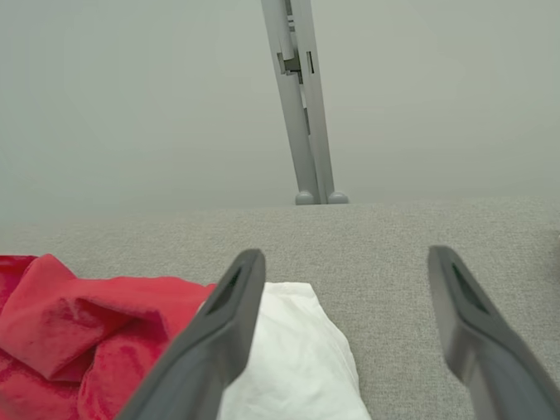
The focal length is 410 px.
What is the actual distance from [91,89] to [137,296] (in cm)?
72.0

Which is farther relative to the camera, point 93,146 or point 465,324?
point 93,146

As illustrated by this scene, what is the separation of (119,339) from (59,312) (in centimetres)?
3.9

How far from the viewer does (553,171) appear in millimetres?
660

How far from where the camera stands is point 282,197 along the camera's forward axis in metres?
0.85

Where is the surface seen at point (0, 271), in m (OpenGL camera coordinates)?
(-0.247, -0.055, -0.389)

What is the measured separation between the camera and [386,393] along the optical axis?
241 millimetres

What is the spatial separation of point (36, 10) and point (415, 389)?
89.2cm

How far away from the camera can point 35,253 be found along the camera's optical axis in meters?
0.51

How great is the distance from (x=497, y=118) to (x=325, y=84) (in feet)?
0.96

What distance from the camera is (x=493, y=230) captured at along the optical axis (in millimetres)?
372

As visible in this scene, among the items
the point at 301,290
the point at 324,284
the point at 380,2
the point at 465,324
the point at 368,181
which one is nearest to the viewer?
the point at 465,324

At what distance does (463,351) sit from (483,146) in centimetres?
68.7

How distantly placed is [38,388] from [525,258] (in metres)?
0.37

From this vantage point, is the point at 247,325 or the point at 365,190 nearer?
the point at 247,325

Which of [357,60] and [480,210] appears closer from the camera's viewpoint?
[480,210]

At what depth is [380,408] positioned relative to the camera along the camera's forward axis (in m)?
0.23

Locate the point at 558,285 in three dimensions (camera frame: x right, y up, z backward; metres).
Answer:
(0.215, -0.058, -0.289)

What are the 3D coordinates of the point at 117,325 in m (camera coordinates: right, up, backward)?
(-0.098, -0.070, -0.258)

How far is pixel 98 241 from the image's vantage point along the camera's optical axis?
0.51 metres

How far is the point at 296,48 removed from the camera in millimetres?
701

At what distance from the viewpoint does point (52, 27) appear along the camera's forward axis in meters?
0.80

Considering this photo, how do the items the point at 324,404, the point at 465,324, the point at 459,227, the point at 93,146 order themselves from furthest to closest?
the point at 93,146 > the point at 459,227 > the point at 324,404 > the point at 465,324
